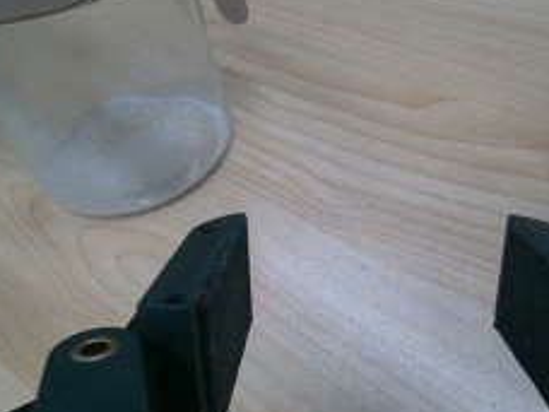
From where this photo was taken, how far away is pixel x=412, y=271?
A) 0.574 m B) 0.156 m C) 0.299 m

B

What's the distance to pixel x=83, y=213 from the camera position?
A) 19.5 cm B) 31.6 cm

A

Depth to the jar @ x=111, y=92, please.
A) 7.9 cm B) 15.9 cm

B

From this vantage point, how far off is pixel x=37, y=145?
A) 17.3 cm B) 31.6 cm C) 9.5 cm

A

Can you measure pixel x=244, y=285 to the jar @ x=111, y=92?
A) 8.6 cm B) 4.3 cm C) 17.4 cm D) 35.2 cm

A

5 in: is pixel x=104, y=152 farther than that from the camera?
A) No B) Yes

B

